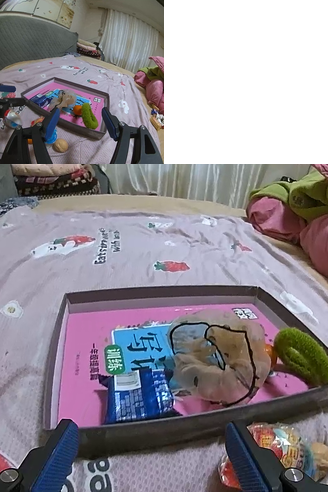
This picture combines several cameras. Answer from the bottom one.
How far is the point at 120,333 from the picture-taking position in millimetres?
315

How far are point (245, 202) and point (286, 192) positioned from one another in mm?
2149

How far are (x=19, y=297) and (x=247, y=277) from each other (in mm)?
436

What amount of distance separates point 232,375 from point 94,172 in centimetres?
247.4

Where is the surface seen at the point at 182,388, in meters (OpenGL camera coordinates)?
(0.017, -0.055, -0.228)

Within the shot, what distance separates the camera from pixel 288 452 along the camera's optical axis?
14.4cm

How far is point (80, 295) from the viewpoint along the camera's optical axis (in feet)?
1.132

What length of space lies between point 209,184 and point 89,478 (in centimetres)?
306.7

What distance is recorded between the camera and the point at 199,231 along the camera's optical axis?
0.759 metres

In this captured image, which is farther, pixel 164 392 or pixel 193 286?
pixel 193 286

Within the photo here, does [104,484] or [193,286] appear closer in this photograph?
[104,484]

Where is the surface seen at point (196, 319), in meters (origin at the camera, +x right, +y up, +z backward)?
(0.032, 0.008, -0.250)

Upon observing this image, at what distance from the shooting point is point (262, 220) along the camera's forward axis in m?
0.956

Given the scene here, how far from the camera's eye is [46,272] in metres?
0.439

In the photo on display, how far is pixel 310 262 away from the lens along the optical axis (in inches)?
29.02

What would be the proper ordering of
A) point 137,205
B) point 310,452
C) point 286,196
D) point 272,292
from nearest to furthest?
point 310,452 → point 272,292 → point 286,196 → point 137,205

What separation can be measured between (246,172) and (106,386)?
3210 mm

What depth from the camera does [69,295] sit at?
1.119 ft

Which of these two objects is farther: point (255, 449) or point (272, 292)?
point (272, 292)

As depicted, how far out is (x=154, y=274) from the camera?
0.478m

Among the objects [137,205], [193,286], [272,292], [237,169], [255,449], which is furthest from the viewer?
[237,169]

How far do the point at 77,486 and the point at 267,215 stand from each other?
110.3cm

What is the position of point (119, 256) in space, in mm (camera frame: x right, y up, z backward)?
(-93, 154, -532)
